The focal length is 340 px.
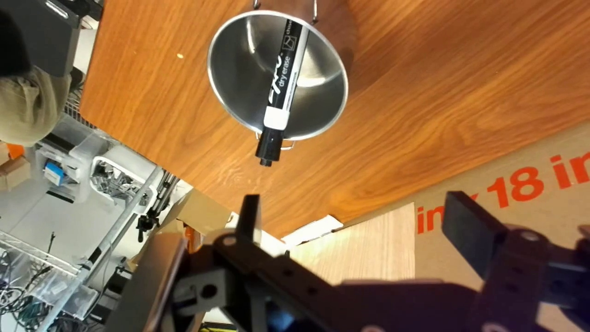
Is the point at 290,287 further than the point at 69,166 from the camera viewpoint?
No

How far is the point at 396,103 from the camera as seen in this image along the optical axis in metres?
0.284

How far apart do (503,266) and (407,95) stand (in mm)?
207

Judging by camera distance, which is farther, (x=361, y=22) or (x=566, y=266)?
(x=361, y=22)

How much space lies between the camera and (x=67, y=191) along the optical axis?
162.8 centimetres

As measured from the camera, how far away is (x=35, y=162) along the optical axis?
4.975 ft

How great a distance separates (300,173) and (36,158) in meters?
1.583

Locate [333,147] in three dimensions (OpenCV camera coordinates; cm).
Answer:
(4.0, -1.9, 34.1)

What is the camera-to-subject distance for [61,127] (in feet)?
4.760

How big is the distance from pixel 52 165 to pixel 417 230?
1.654 metres

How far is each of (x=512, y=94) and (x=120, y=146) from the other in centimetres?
153.9

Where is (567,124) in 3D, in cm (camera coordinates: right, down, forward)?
(20.7, -3.2, 25.7)

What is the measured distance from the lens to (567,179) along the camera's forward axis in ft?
0.809

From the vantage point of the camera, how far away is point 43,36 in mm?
369

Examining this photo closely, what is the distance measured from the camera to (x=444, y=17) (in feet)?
0.739

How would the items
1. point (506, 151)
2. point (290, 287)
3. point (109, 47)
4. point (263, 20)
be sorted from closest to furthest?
1. point (290, 287)
2. point (263, 20)
3. point (506, 151)
4. point (109, 47)

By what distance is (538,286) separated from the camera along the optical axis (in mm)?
82
